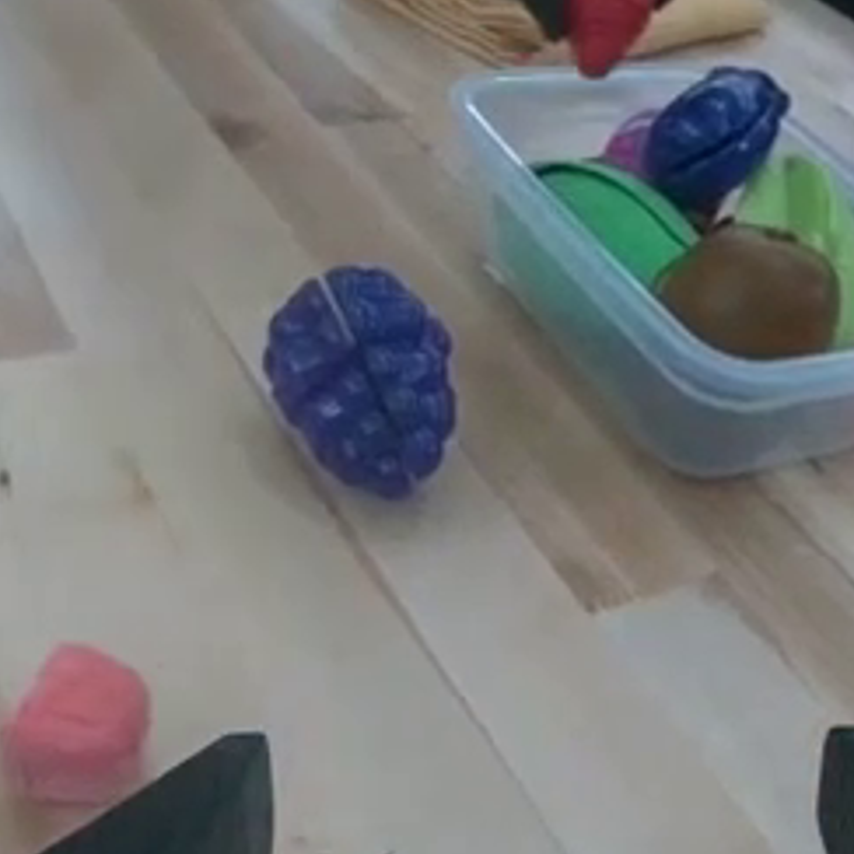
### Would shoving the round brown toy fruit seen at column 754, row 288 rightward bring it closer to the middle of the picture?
no

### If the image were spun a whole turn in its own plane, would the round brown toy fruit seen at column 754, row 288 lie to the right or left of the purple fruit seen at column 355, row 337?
right

